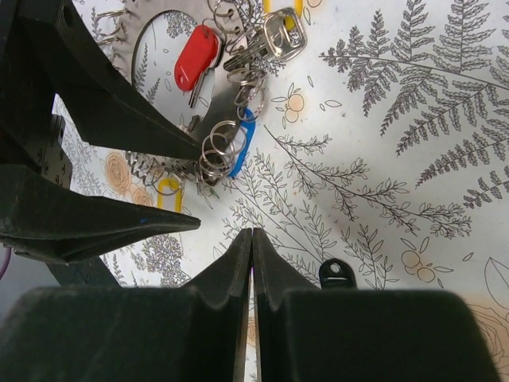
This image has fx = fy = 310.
What's the end-to-end length of the red key at (196, 56) (meters)? Just the number.
0.045
Estimate the distance that separates the red key at (196, 56) and the silver key at (271, 43). Answer in meters. Just the number.
0.053
